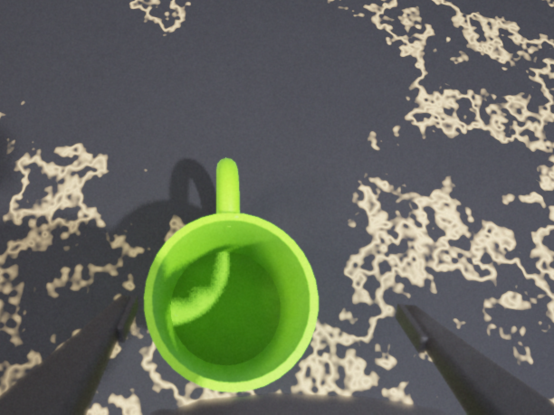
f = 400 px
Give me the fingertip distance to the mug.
~11.7 centimeters

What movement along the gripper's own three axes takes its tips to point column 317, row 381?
right by 3.7 centimeters, down by 9.7 centimeters and forward by 8.1 centimeters

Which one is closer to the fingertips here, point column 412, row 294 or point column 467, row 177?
point column 412, row 294

